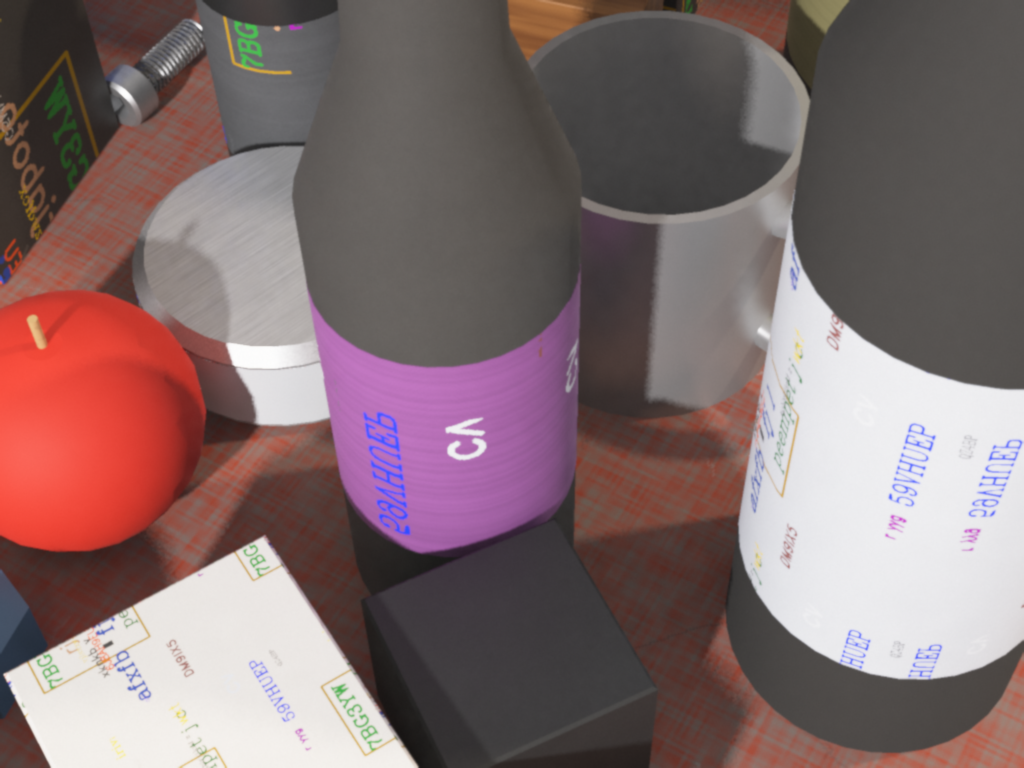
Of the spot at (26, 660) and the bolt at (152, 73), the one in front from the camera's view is the spot at (26, 660).
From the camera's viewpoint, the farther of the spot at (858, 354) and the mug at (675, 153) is the mug at (675, 153).
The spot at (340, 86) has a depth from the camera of 312mm.
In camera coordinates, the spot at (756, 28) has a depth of 577mm.
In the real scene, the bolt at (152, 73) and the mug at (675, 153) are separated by 179mm, point to point.
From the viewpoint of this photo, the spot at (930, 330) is 289mm away.
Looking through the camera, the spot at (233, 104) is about 499mm away.
